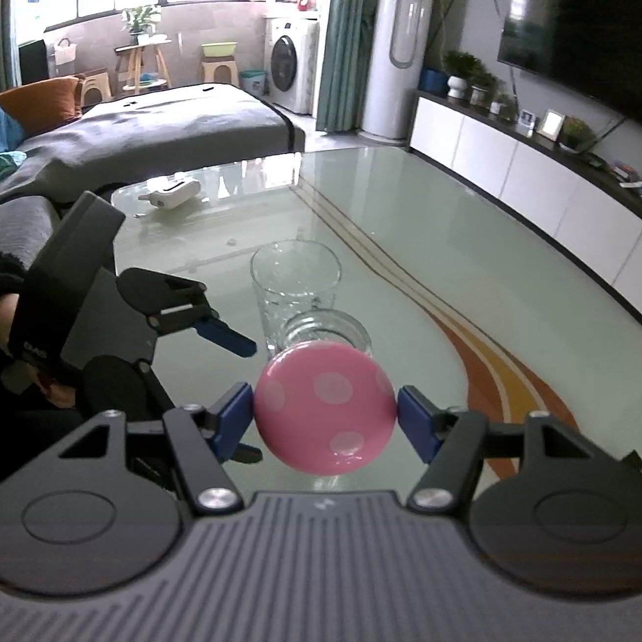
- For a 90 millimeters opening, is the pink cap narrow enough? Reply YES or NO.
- YES.
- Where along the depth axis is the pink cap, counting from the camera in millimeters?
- The depth is 117 millimeters.
